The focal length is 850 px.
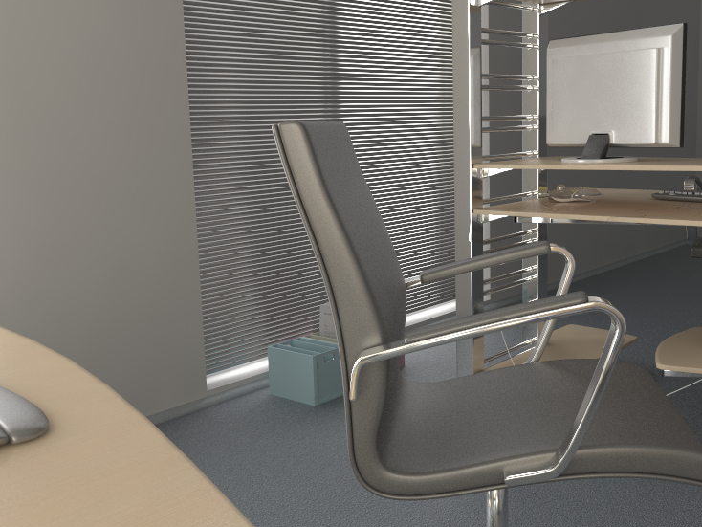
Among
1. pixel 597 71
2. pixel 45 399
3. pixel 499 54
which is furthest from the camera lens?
pixel 499 54

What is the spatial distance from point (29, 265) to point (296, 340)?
112 cm

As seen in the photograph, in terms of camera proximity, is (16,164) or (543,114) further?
(543,114)

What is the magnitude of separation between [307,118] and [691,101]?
4278 mm

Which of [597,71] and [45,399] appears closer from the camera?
[45,399]

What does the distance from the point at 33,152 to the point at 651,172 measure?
15.9 feet

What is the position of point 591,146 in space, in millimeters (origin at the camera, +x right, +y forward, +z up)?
(792, 2791, 384)

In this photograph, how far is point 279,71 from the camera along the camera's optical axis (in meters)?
3.48

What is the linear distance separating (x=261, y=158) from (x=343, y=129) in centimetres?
182

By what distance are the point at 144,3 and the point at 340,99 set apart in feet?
3.65

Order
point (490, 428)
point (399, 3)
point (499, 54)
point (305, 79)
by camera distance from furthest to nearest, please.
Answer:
point (499, 54) → point (399, 3) → point (305, 79) → point (490, 428)

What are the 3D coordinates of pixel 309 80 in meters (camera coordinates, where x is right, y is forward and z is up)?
(-0.18, 3.61, 0.78)

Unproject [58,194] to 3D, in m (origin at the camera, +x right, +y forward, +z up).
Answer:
(-0.93, 2.71, 0.22)

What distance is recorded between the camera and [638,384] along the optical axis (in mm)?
1577

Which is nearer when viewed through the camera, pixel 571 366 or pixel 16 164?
pixel 571 366

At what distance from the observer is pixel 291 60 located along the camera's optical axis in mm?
3525

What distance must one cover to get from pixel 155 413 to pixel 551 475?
208 cm

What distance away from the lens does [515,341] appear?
4.00m

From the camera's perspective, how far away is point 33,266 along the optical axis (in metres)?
2.67

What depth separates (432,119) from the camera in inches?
169

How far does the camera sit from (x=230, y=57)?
10.8 feet

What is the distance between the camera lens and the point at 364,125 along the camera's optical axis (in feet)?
12.8

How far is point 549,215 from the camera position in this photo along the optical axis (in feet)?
9.02
